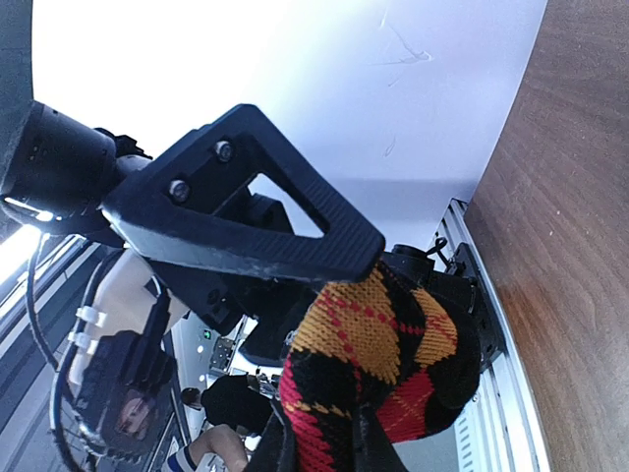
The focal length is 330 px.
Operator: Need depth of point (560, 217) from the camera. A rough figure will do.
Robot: ~10 inches
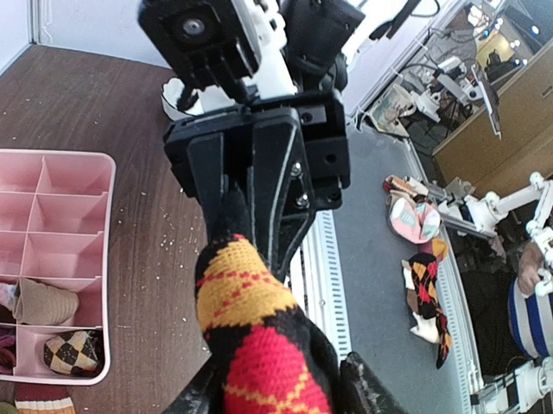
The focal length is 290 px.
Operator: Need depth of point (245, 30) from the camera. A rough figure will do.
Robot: ~3 inches
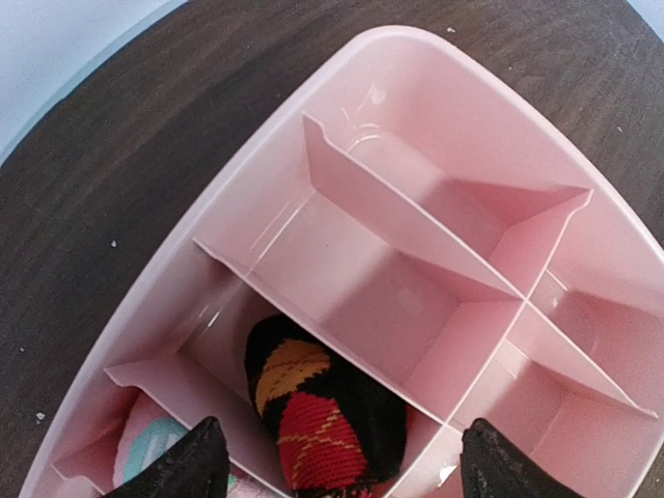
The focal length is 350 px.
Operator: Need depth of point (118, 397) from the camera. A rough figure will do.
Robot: ~5 inches
